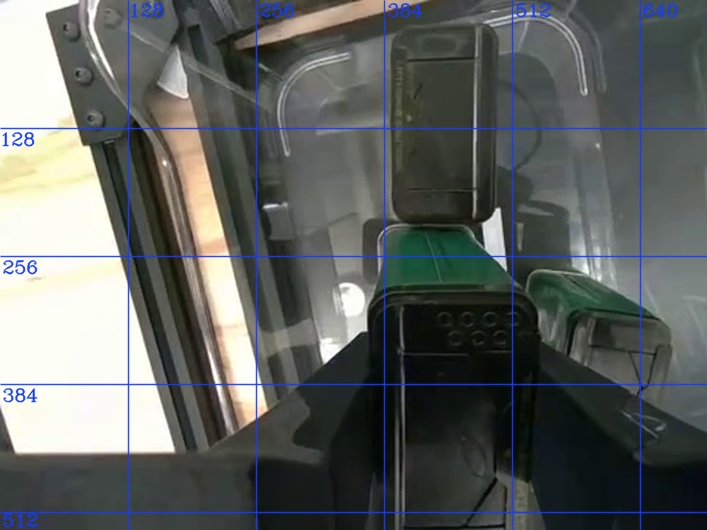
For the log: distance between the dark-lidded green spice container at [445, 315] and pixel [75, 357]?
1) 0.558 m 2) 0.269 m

2) 0.269 m

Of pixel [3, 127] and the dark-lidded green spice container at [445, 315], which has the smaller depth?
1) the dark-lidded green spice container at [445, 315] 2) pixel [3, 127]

1) the dark-lidded green spice container at [445, 315]

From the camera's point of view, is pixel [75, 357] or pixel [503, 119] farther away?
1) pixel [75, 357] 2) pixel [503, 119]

1) pixel [75, 357]

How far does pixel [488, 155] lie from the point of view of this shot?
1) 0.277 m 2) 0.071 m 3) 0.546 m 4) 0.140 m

4) 0.140 m

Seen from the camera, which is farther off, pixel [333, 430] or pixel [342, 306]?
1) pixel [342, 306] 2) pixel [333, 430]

1) pixel [342, 306]

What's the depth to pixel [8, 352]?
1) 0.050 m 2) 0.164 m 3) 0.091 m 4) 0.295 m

4) 0.295 m

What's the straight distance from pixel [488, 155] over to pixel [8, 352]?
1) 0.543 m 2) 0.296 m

2) 0.296 m

